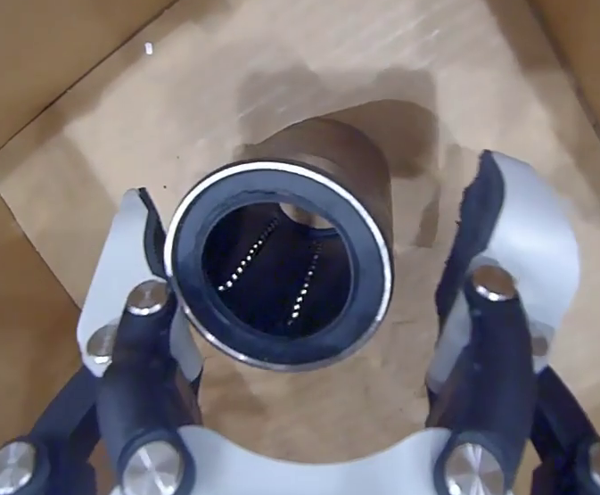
Let me know the depth of the spot at pixel 315,188. Measure in centimetres. Roughly is fine. Answer in JSON.
=> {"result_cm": 8}
Which one is farther, camera-wise: the spot at pixel 184,418 or the spot at pixel 107,59? Answer in JSON.
=> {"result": "spot at pixel 107,59"}
So how far away from us is the spot at pixel 152,132 in this picture in centimetres? Roughly is fine. Answer in JSON.
=> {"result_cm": 16}
Check whether the distance from the camera to the spot at pixel 78,449 is below 3 centimeters. Answer in JSON.
=> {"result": false}
Which one is deeper in the image, the spot at pixel 320,57 or the spot at pixel 266,168? Answer in JSON.
=> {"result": "spot at pixel 320,57"}
How far apart are the spot at pixel 184,418 and the spot at pixel 266,168 in real space, point to point in centimetres? Roughly is fine. Answer in JSON.
=> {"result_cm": 5}
